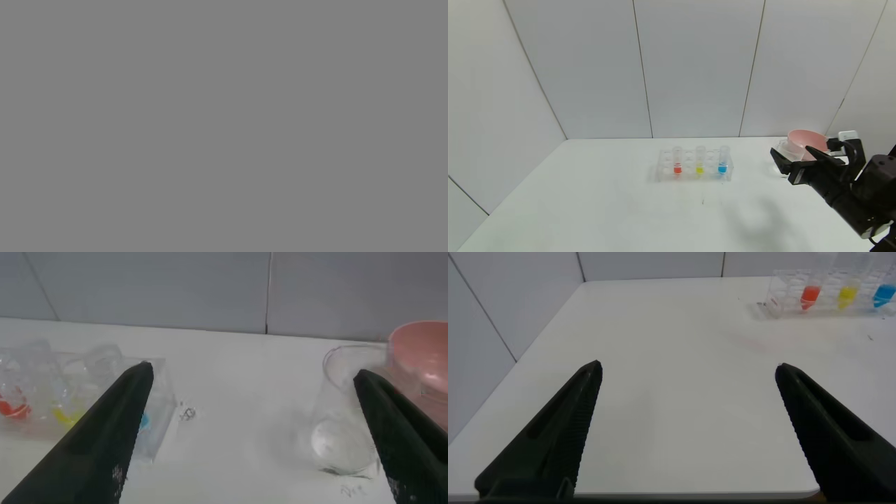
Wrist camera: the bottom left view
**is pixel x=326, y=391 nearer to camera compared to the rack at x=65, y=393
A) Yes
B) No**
B

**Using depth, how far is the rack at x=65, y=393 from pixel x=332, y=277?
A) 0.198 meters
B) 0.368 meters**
B

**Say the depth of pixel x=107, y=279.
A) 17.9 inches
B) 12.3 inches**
A

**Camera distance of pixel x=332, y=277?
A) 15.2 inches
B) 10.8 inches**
A

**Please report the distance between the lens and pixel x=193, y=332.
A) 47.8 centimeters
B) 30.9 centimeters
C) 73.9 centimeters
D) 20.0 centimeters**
A

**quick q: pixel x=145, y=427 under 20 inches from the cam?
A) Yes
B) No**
A

